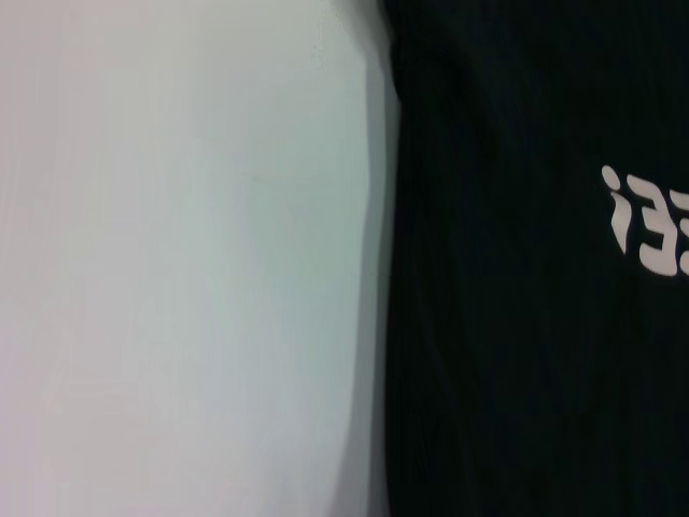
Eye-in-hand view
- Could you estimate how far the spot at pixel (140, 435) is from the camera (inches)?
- The distance from the camera to the spot at pixel (140, 435) is 6.3 in.
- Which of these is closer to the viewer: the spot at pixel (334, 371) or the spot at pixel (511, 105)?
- The spot at pixel (334, 371) and the spot at pixel (511, 105) differ in depth, and the closer of them is the spot at pixel (334, 371).
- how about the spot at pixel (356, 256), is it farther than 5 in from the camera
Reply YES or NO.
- YES.
